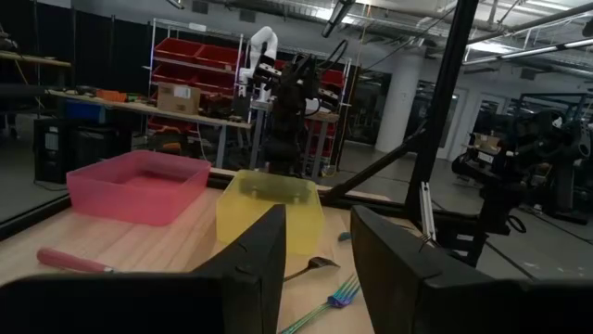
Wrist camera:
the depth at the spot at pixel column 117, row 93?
2800 millimetres
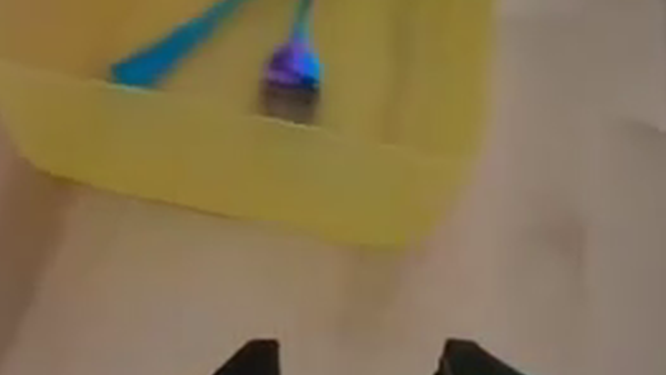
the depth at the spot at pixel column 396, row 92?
379 millimetres
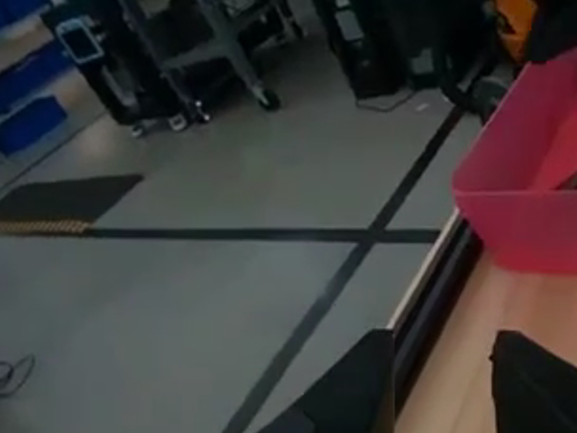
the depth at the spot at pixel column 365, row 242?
2046 millimetres
